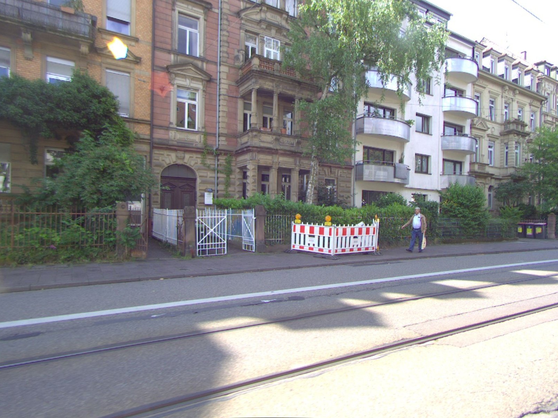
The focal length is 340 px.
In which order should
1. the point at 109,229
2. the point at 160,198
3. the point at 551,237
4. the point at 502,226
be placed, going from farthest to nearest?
the point at 551,237
the point at 502,226
the point at 160,198
the point at 109,229

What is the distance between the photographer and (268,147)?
55.1 ft

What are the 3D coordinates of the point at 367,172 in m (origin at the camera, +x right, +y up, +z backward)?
(5.63, 2.21, -21.99)

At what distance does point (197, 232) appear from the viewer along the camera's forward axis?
11.0 metres

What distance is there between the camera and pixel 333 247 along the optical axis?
11.6 metres

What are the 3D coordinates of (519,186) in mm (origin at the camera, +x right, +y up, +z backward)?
(18760, 1719, -27204)

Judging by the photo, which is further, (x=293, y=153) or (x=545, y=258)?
(x=293, y=153)

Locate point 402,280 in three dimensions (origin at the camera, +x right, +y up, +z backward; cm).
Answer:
(275, -154, -766)

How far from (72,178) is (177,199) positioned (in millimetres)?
6021

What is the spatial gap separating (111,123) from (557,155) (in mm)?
30459

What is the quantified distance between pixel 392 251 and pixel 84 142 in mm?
11739

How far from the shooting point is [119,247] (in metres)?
9.59

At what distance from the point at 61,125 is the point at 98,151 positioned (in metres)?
3.31

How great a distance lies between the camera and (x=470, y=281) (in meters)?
7.90

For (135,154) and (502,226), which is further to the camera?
(502,226)

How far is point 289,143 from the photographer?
17.7 metres

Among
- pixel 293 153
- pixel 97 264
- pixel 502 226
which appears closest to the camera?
pixel 97 264

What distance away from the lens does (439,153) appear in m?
26.9

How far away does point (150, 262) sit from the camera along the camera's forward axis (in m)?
9.09

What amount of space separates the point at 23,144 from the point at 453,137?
88.4 ft

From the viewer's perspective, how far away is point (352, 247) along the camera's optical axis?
12266mm

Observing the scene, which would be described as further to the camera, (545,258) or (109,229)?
(545,258)

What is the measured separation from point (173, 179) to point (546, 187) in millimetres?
28035
